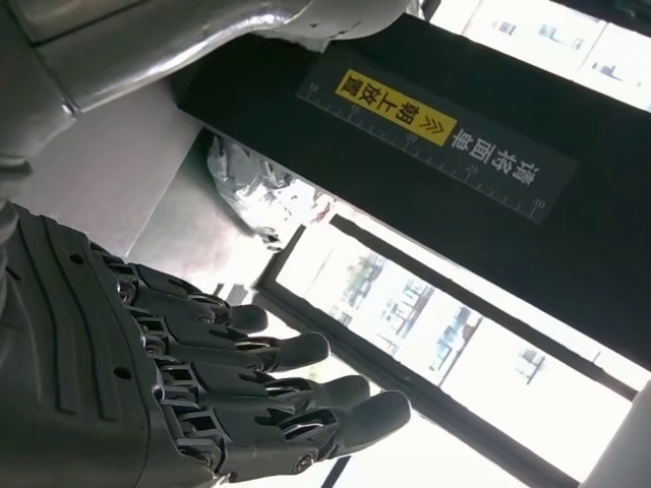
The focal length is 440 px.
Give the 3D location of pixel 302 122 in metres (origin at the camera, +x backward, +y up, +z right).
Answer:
(-0.362, 0.100, -0.019)

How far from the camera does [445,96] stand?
34.0 centimetres

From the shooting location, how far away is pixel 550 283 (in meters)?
0.307

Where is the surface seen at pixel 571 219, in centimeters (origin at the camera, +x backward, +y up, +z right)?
(-31.0, 1.7, 17.1)

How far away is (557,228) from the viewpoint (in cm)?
31.1

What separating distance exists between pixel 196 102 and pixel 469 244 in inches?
10.27

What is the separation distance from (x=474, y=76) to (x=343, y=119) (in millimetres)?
104

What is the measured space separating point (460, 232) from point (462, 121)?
0.278ft

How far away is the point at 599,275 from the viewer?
30.1 centimetres

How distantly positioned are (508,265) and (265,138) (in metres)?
0.214

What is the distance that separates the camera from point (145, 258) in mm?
523

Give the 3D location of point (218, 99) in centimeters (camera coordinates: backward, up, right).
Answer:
(-38.2, 12.7, -9.4)

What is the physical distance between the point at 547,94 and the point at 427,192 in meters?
0.112

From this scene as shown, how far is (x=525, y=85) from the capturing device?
329mm

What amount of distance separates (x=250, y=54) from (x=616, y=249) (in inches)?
12.68

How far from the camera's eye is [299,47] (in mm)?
371

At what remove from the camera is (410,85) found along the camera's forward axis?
34.7cm

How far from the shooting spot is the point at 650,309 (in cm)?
29.2
